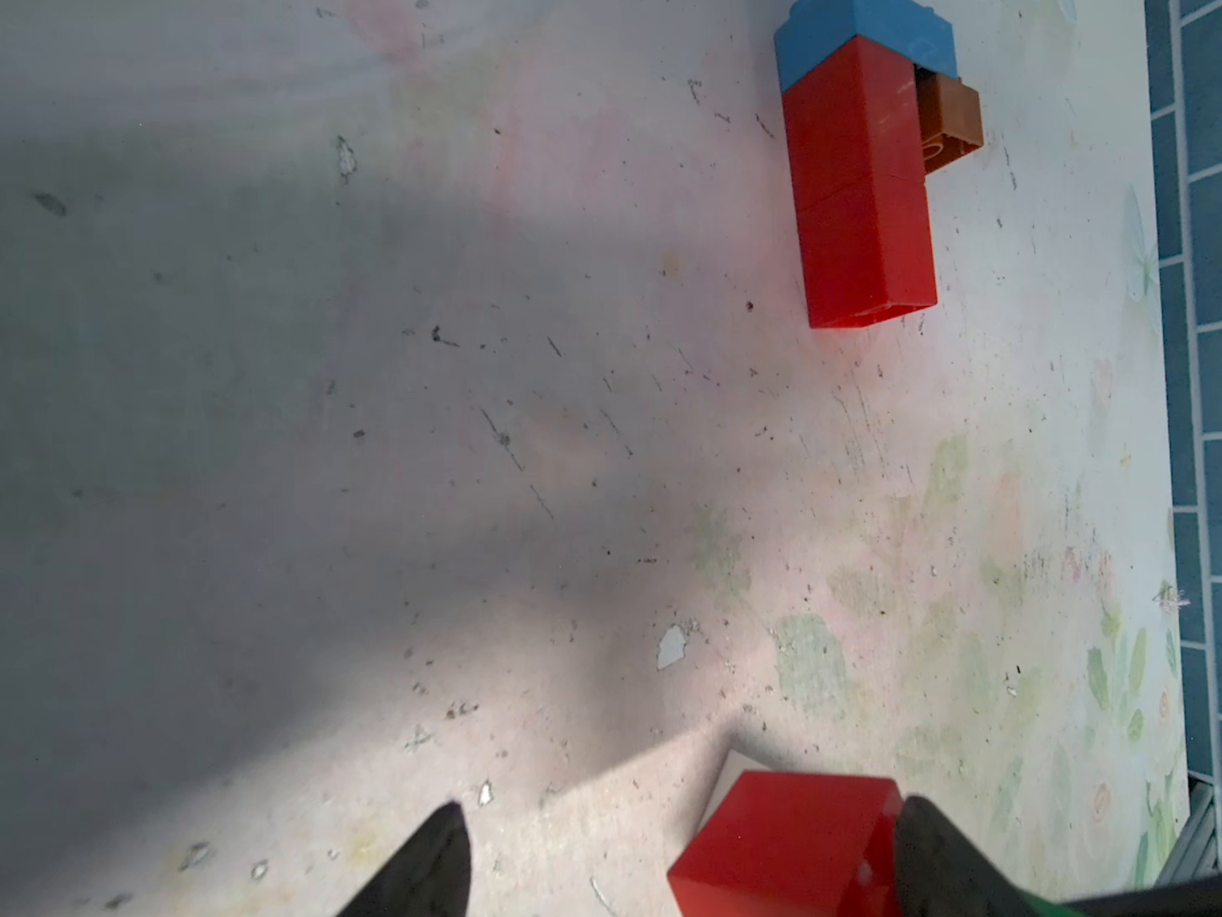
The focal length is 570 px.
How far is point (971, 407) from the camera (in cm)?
27.3
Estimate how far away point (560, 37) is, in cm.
14.5
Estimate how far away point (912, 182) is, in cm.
18.6
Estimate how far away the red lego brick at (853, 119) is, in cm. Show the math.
Physical span ≈ 4.3 cm
Opposite edges: (786, 128), (918, 111)
Span in the image = √((918 − 786)² + (128 − 111)²) = 133 px
Distance = focal length × physical span / span in the image = 570 × 4.3 / 133 = 18.4 cm
